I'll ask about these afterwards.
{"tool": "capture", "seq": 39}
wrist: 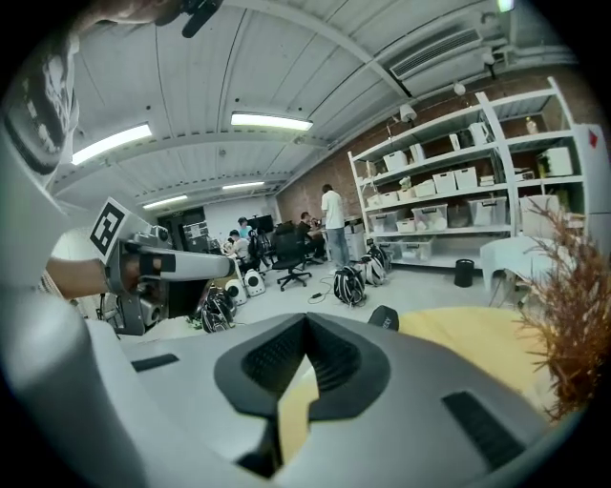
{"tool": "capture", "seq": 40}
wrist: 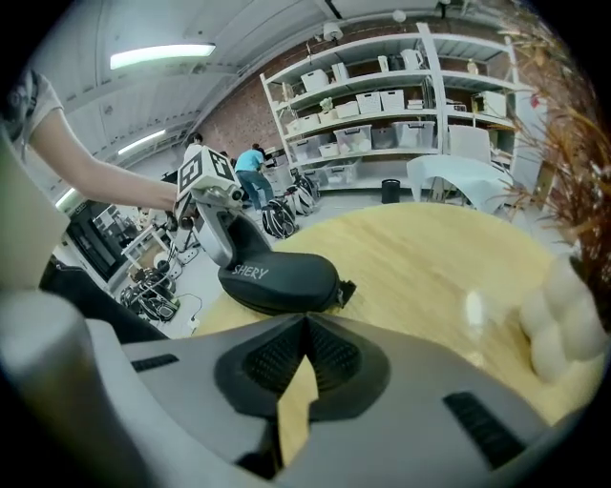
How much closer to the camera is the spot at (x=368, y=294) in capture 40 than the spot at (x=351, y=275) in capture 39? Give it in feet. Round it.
4 ft

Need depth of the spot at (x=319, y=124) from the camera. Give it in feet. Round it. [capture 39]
approx. 8 ft

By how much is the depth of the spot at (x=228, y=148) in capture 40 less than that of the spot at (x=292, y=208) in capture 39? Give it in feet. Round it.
7 ft

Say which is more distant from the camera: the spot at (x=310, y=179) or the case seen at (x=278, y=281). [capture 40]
the spot at (x=310, y=179)

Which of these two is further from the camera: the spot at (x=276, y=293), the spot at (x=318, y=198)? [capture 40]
the spot at (x=318, y=198)

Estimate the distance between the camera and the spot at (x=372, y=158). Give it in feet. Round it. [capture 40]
approx. 6 ft

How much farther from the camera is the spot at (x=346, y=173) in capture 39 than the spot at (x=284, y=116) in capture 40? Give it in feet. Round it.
4 ft

